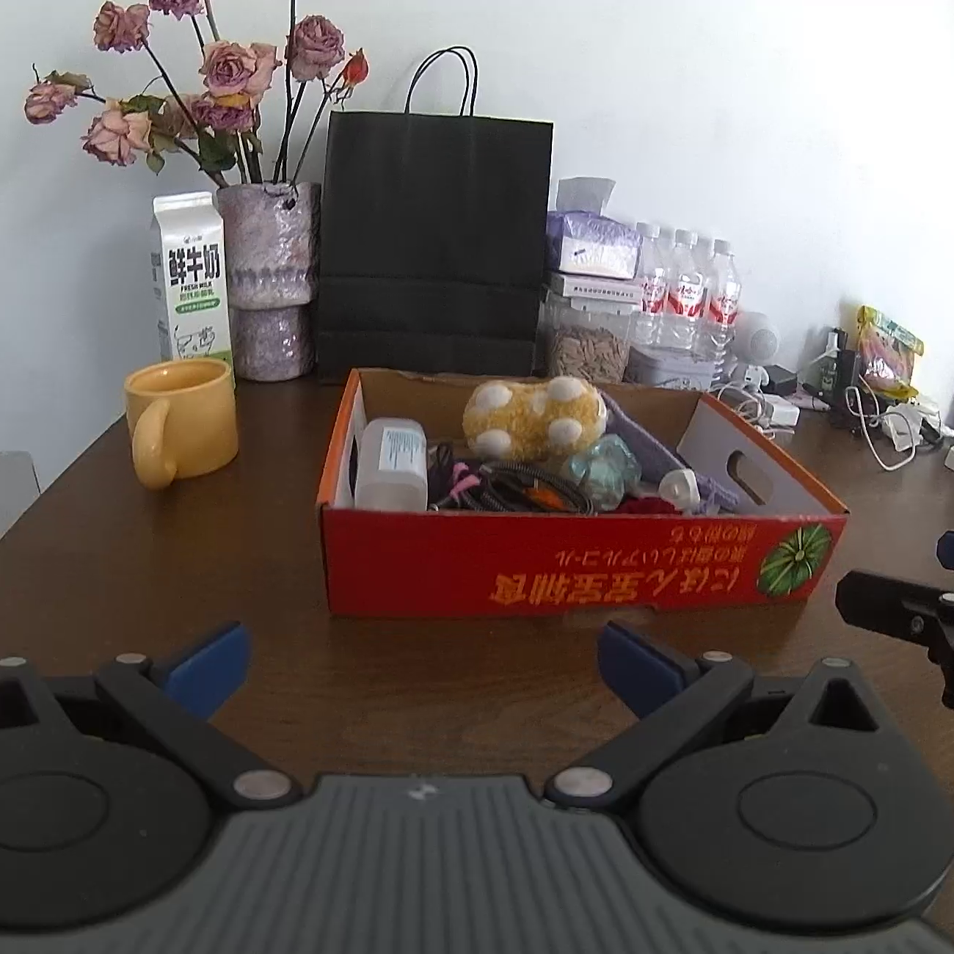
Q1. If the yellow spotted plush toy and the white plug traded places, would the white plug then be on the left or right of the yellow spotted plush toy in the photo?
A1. left

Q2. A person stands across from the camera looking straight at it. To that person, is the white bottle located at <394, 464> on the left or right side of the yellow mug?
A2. left

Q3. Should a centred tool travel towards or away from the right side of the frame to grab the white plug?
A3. towards

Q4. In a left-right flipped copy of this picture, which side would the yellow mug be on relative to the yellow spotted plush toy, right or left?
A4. right

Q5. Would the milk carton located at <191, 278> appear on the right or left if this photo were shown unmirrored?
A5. left

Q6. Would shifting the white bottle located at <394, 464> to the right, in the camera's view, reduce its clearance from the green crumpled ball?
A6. yes

